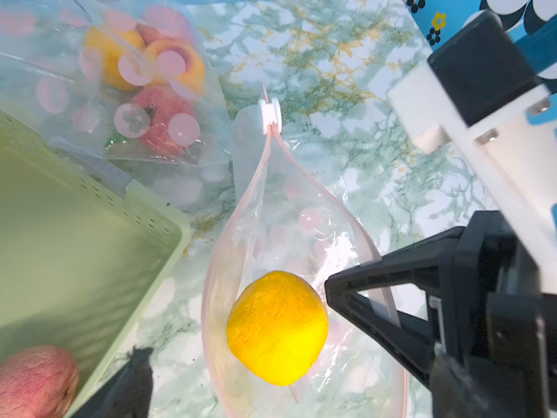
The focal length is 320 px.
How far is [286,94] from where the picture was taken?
451 millimetres

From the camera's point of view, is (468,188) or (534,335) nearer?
(534,335)

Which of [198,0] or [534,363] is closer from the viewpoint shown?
[534,363]

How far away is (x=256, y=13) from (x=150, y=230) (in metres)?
0.347

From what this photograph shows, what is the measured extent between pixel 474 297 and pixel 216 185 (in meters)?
0.299

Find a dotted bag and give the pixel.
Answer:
(58, 56)

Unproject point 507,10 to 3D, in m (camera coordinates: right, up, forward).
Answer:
(0.401, 0.325, 0.538)

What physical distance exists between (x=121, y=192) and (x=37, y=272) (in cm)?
10.7

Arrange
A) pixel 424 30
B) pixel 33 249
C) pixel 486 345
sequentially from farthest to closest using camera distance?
pixel 424 30 → pixel 33 249 → pixel 486 345

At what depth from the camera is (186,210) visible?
14.10 inches

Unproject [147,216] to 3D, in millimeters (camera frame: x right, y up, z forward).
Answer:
(-115, -5, 290)

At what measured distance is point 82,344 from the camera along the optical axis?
0.966ft

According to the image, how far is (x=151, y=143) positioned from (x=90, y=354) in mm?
180

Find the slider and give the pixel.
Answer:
(269, 116)

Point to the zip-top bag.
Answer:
[314,225]

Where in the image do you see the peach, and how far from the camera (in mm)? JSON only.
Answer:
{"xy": [276, 329], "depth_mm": 190}

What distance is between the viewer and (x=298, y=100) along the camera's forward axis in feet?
1.490

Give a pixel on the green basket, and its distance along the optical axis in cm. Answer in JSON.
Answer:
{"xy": [8, 216], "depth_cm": 30.3}

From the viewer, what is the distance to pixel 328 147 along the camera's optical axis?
0.447 meters

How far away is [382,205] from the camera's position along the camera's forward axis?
1.470 feet

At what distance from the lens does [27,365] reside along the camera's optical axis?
0.780ft

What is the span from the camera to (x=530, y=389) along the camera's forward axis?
0.315ft
